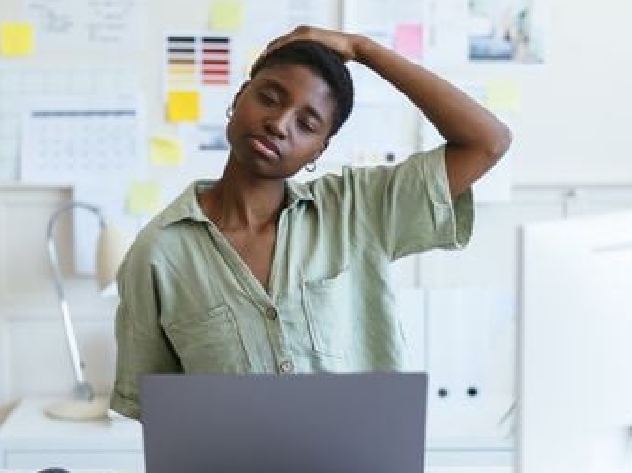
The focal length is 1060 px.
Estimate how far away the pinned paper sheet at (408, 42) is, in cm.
302.9
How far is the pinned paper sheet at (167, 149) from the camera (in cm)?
303.3
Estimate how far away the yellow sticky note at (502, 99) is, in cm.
306.2
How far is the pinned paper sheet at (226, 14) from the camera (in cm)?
299.2
